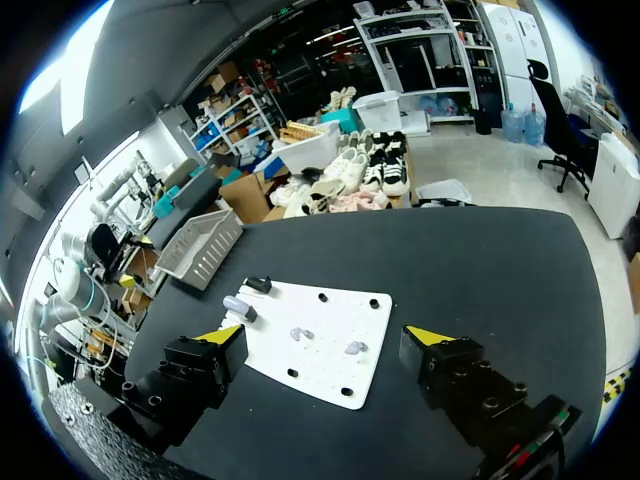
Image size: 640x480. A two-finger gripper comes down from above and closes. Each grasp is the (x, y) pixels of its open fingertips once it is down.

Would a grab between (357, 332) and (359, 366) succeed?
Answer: Yes

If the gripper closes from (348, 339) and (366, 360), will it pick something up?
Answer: Yes

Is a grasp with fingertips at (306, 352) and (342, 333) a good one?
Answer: No

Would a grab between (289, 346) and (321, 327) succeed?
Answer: Yes

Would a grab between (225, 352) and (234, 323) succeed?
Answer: No

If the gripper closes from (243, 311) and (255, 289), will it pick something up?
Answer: No

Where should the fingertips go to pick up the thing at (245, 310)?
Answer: [[238, 322], [249, 300]]

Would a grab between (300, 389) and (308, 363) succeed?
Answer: No

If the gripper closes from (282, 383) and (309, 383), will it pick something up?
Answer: No

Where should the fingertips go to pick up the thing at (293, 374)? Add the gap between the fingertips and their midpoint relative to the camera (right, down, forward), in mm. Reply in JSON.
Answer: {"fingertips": [[291, 384], [298, 363]], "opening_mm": 32, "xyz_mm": [-40, 165, 247]}

